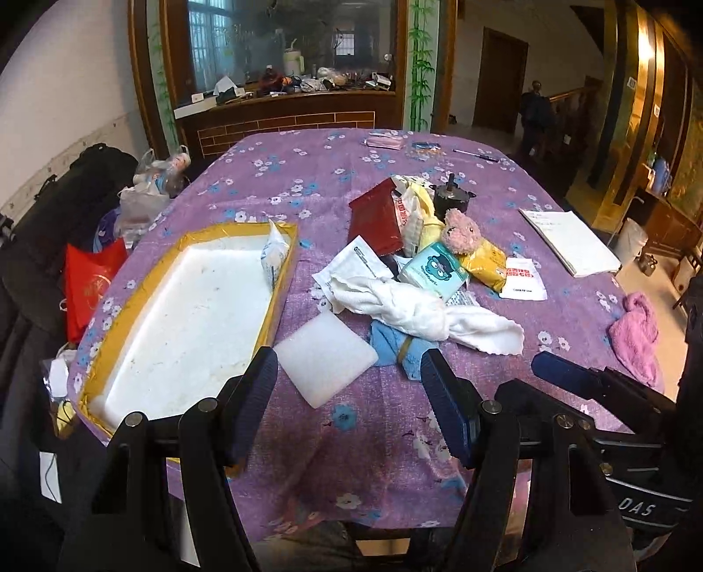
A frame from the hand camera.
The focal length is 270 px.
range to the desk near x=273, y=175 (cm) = 52.4
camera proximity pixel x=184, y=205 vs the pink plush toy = pink plush toy
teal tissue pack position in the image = x=433, y=268
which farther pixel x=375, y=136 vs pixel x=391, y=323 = pixel x=375, y=136
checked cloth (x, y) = not found
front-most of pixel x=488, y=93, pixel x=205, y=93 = pixel x=205, y=93
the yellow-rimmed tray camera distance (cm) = 25.5
